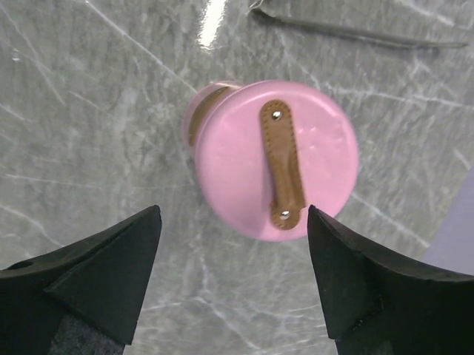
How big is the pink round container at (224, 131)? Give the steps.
Actual size ≈ 10.5 cm
Edges: (195, 163), (358, 158)
Size in pixels = √((358 - 195)² + (163 - 158)²) = 163 px
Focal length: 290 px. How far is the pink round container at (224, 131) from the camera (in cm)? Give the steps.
Distance = focal length × actual size / size in pixels = 290 × 10.5 / 163 = 18.7 cm
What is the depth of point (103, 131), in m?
0.303
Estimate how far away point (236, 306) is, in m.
0.431
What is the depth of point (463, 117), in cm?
44.1
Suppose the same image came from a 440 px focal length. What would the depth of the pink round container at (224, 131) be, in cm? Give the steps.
Distance = focal length × actual size / size in pixels = 440 × 10.5 / 163 = 28.3 cm
